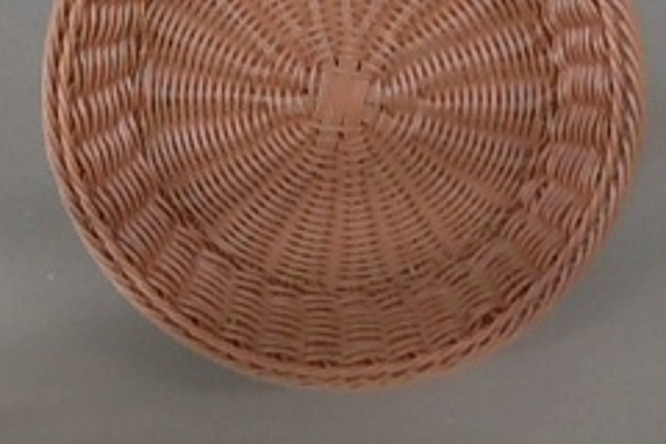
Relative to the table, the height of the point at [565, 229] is 4.4 cm.
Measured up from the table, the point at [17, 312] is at 0.0 cm.
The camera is 57.6 cm above the table.
